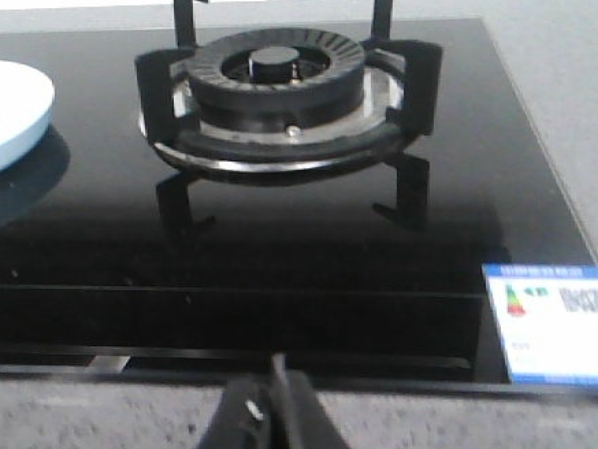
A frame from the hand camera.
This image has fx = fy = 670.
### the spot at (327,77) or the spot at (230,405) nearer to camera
spot at (230,405)

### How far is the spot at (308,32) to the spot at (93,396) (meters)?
0.306

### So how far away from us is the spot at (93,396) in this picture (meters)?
0.240

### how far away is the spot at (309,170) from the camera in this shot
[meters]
0.366

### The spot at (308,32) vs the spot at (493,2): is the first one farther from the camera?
no

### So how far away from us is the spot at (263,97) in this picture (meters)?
0.381

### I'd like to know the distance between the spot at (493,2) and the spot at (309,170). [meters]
0.357

